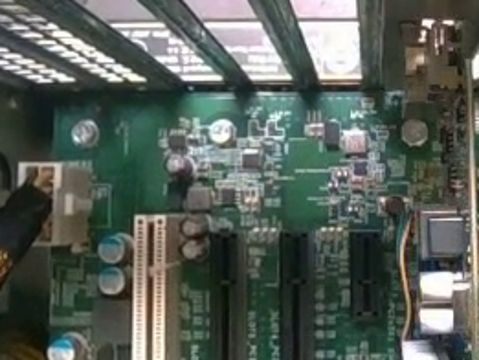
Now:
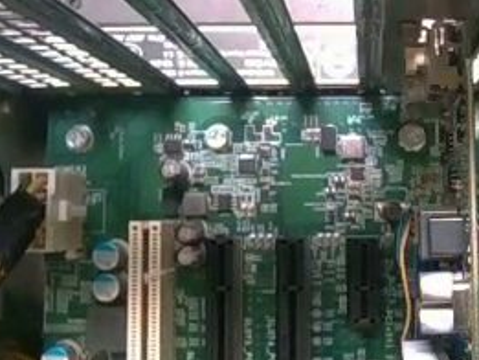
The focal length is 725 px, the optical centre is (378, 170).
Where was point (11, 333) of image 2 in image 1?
[18, 325]
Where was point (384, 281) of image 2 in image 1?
[386, 275]
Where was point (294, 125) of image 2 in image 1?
[297, 121]
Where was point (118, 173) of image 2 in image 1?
[123, 168]
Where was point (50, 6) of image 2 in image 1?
[57, 0]
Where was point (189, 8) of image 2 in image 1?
[195, 3]
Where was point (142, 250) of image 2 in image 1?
[147, 244]
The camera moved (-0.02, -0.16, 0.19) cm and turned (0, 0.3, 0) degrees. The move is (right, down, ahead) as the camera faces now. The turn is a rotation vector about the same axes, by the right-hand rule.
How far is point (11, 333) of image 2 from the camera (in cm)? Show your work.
Match in image 1: (18, 325)
Lens distortion: small
Corrected for the turn = (18, 325) rotated by (0, -0.3, 0) degrees = (13, 325)
Disparity in y = 325 - 333 = -8 px, too small to triangulate
Estimated depth ≈ 20.4 cm
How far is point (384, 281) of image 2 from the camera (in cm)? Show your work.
Match in image 1: (386, 275)
Lens distortion: small
Corrected for the turn = (386, 275) rotated by (0, -0.3, 0) degrees = (382, 275)
Disparity in y = 275 - 281 = -6 px, too small to triangulate
Estimated depth ≈ 21.6 cm
